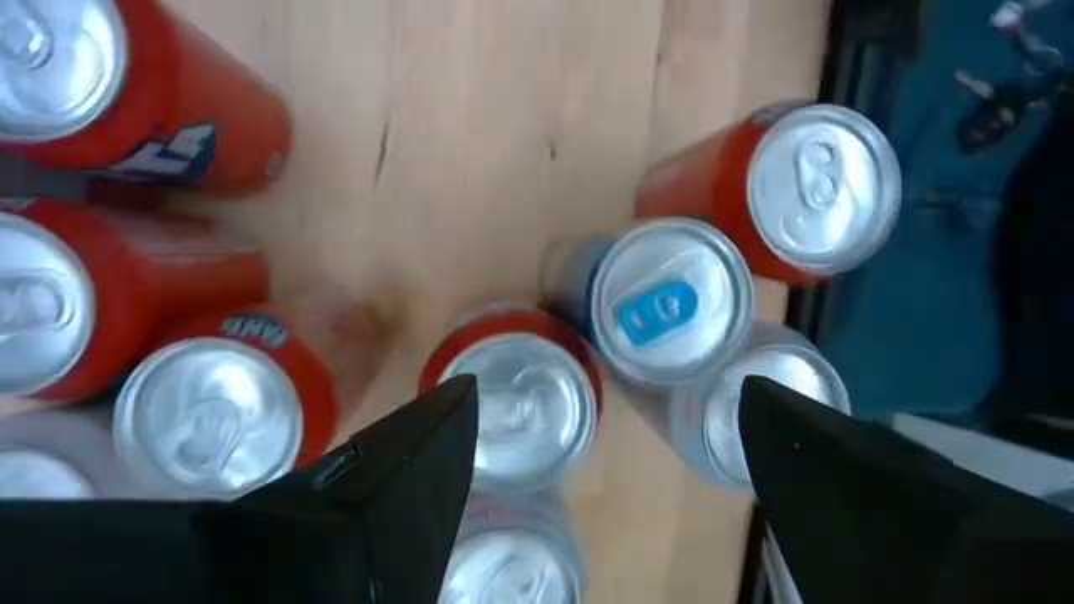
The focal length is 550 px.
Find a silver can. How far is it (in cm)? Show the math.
Position in the image: (826, 175)
Endpoints: (767, 245), (880, 132)
Apparent span = √((880 - 767)² + (245 - 132)²) = 160 px
Real span ≈ 5.3 cm
Depth = focal length · real span / apparent span = 550 · 5.3 / 160 = 18.2 cm
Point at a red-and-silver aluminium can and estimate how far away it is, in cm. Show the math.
Position in the image: (516, 346)
Endpoints: (473, 316), (563, 475)
Apparent span = √((563 - 473)² + (475 - 316)²) = 183 px
Real span ≈ 6.1 cm
Depth = focal length · real span / apparent span = 550 · 6.1 / 183 = 18.3 cm
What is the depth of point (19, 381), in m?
0.156
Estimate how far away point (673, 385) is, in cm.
16.9
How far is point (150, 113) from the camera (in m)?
0.162
